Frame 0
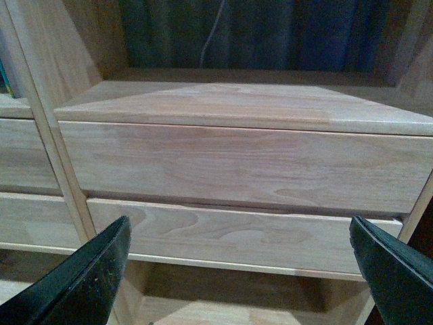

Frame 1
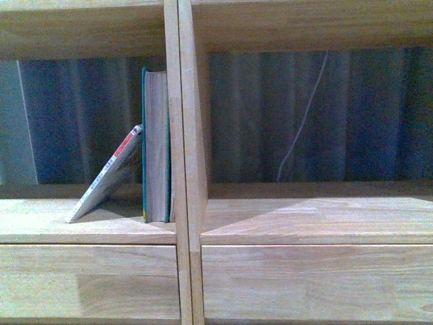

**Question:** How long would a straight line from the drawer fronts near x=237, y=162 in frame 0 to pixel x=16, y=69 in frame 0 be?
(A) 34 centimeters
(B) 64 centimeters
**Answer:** (A)

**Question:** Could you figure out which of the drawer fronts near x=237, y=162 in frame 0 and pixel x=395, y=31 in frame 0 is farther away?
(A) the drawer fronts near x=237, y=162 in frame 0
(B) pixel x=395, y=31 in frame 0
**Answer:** (B)

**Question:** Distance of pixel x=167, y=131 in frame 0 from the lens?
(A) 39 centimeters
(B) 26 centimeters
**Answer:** (A)

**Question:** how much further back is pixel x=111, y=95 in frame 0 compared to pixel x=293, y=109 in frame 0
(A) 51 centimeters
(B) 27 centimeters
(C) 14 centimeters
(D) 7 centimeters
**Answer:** (D)

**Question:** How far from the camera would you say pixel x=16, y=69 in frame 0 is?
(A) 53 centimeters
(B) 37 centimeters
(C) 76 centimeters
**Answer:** (B)

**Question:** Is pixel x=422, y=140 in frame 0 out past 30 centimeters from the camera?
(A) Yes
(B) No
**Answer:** (A)

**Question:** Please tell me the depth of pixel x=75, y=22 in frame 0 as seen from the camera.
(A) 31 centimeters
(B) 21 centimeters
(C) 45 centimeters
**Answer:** (C)

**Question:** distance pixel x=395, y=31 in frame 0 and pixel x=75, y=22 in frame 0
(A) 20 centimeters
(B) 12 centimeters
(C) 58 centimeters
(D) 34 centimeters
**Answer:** (C)

